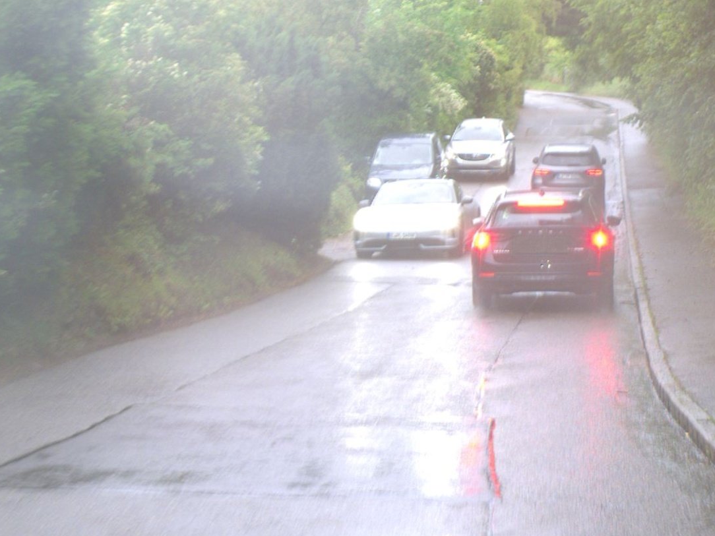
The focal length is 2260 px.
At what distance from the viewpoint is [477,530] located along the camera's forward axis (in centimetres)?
1003

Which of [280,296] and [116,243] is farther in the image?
[280,296]

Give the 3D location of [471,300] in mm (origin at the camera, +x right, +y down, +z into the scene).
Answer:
(1383, 403, 27516)

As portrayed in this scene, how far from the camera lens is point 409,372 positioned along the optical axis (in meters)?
17.9

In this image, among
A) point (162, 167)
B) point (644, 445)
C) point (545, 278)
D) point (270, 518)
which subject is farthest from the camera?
point (545, 278)

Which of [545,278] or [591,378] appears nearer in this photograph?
[591,378]

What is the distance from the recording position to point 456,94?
67055 mm

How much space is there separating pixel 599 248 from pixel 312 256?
8.17 metres

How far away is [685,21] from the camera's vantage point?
4426cm

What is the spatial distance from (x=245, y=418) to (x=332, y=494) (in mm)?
3420

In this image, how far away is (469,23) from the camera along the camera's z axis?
236 ft

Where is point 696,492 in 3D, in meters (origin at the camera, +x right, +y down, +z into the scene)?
(1.71, 1.13, 11.39)

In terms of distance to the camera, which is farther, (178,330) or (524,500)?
(178,330)

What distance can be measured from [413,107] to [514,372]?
41.4 m

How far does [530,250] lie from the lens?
26.7m

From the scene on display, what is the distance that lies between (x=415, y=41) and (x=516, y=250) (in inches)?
1318

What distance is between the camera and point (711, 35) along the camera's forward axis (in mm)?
39420

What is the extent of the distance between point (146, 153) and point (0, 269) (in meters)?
6.31

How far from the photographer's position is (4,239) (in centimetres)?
1757

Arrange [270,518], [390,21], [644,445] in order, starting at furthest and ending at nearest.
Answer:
[390,21]
[644,445]
[270,518]

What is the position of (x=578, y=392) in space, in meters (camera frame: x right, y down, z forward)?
(1.63, 0.91, 16.61)

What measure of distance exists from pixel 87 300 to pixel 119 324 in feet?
2.61

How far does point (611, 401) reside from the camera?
16.2 meters
